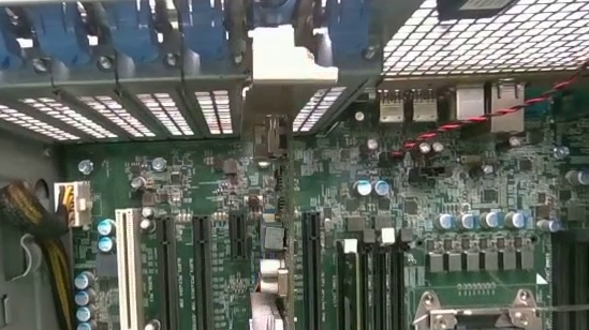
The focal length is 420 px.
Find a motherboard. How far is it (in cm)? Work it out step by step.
Pixel: (425, 241)
Endpoints: (75, 263), (556, 263)
Apparent span = 556 - 75 = 481 px
Real span: about 27.6 cm
Depth = focal length * real span / apparent span = 420 * 27.6 / 481 = 24.1 cm
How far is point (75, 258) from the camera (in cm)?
24.0
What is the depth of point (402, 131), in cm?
23.5
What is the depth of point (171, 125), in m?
0.201
